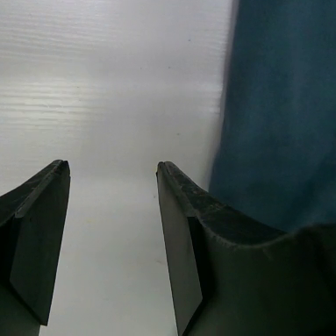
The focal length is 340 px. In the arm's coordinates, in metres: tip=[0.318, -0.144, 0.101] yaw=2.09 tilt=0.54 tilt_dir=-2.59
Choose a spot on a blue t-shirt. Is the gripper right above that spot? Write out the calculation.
Blue t-shirt: at (316, 73)
Going straight down, the gripper lands at: (120, 109)
Offset right in the picture ≈ 0.123 m
Offset up in the picture ≈ 0.025 m
Picture right, in the arm's axes = (cos(yaw), sin(yaw)) = (cos(2.09), sin(2.09)) = (-0.496, 0.868)
Picture up, in the arm's axes = (-sin(yaw), cos(yaw)) = (-0.868, -0.496)
Move = offset right * picture right + offset up * picture up = 0.123 * (-0.496, 0.868) + 0.025 * (-0.868, -0.496) = (-0.083, 0.094) m
Target = tip + move = (0.318, -0.144) + (-0.083, 0.094) = (0.235, -0.050) m
Length of the move = sqrt((-0.083)^2 + 0.094^2) = 0.125 m
Lined up (within 0.02 m)? 0.125 >= 0.02, so no
